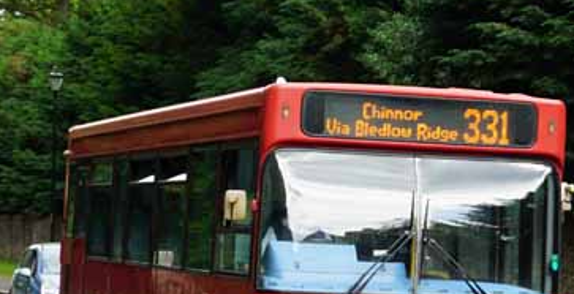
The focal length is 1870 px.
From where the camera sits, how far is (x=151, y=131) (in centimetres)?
1748

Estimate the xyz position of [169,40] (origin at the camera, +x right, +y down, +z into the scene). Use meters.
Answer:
(-3.46, -3.16, 55.63)

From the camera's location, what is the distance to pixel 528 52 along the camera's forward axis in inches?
1211

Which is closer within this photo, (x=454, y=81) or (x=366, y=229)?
(x=366, y=229)

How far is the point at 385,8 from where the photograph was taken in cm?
4135

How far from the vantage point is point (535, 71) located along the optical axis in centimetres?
3084

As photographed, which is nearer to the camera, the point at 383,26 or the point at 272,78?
the point at 383,26

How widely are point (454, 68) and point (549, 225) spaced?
1814 cm

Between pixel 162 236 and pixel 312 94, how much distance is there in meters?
3.42

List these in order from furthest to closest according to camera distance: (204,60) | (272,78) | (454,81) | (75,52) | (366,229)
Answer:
(75,52) → (204,60) → (272,78) → (454,81) → (366,229)

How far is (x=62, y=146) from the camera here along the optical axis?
234 feet

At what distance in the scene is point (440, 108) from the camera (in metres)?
14.0

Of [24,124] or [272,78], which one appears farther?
[24,124]

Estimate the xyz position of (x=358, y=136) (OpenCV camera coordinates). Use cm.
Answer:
(53, -8, 1383)

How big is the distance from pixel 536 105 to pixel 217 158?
2.66m

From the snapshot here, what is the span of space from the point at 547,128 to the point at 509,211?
74 cm

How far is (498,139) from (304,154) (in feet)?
4.98

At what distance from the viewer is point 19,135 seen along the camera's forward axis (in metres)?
73.1

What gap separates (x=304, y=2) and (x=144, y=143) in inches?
998

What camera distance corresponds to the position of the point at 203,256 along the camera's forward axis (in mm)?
15222

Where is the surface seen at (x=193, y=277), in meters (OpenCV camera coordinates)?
(-0.77, 1.08, 15.46)

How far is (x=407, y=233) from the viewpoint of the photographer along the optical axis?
1368 cm

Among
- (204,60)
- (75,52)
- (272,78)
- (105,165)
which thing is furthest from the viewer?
(75,52)
